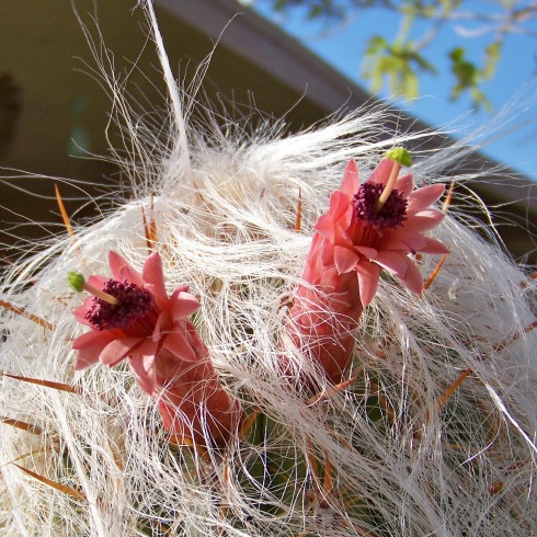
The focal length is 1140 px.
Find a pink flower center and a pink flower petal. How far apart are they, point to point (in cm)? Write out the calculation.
Pink flower center: pixel (125, 311), depth ≈ 20.3 cm
Pink flower petal: pixel (145, 365), depth ≈ 20.6 cm
Offset in the image plane ≈ 1.0 cm
Depth offset = 20.6 − 20.3 = 0.3 cm
Distance = √(offset in the image plane² + depth offset²) = √(1.0² + 0.3²) = 1.0 cm
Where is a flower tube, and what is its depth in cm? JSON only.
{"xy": [360, 259], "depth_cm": 21.6}
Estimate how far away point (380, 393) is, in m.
0.24
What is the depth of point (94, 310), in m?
0.20
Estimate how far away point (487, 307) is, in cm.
26.8
